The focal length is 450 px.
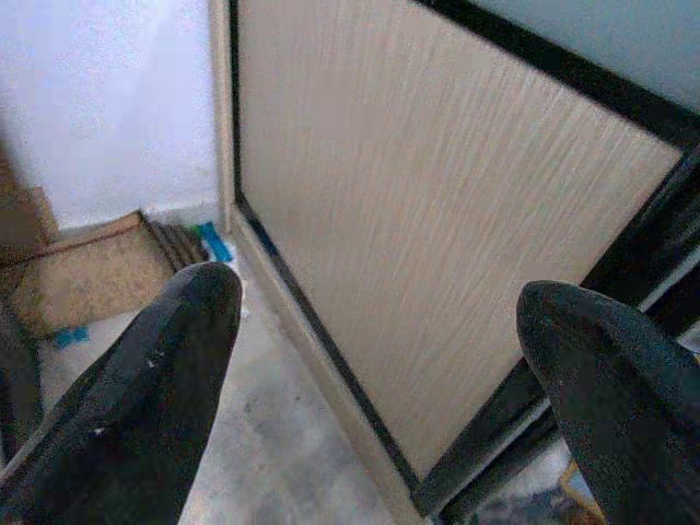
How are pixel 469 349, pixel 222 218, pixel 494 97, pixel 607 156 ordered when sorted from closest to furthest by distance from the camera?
pixel 607 156, pixel 494 97, pixel 469 349, pixel 222 218

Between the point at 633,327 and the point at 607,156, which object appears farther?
the point at 607,156

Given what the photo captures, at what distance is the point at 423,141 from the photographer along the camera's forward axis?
17.72 inches

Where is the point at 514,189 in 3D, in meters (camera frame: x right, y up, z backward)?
(0.135, 0.061, -0.371)

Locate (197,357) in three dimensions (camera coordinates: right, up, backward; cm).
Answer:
(-2.6, -1.6, -7.5)

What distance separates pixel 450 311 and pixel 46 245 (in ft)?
2.642

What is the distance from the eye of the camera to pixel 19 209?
2.651 ft

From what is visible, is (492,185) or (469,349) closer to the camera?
(492,185)

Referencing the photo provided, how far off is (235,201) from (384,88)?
2.064ft

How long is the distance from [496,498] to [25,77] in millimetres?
960

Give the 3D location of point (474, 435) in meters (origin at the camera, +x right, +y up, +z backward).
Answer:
(0.138, -0.197, -0.507)

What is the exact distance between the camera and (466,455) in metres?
0.530

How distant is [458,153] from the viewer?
1.356 ft

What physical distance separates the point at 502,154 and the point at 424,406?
35.7cm

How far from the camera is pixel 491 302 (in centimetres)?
43.1

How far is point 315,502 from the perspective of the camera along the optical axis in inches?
28.48

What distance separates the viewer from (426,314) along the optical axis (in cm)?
52.8

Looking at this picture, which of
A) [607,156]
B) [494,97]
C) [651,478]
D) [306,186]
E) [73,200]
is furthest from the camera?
[73,200]

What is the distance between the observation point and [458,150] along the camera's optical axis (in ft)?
1.353

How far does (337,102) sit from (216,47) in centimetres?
40.1

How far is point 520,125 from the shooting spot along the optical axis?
13.75 inches

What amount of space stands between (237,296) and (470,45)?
1.159 feet

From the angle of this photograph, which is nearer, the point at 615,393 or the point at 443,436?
the point at 615,393
